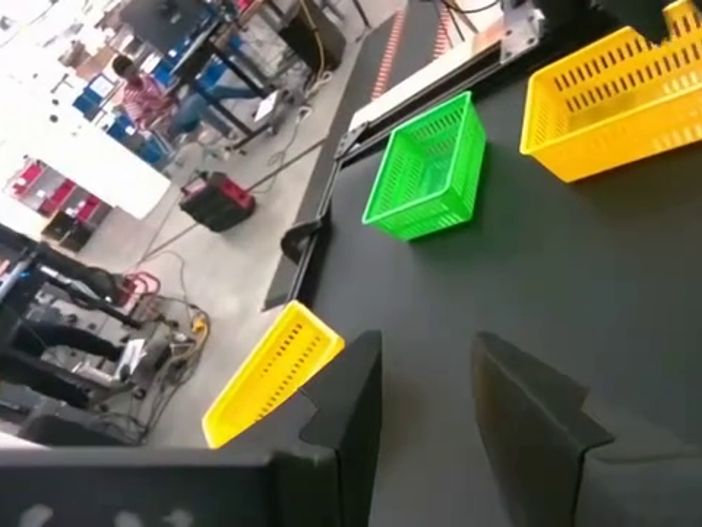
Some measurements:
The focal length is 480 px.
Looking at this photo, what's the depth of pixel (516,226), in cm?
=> It's 45.2 centimeters away.
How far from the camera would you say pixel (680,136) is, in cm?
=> Looks like 35.5 centimeters.
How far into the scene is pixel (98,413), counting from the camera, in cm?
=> Estimated at 326.4 centimeters.
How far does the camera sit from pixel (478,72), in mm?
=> 657 millimeters or so.
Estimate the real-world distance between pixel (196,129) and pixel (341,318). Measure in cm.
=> Around 504.5 centimeters.
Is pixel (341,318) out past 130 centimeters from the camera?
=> No
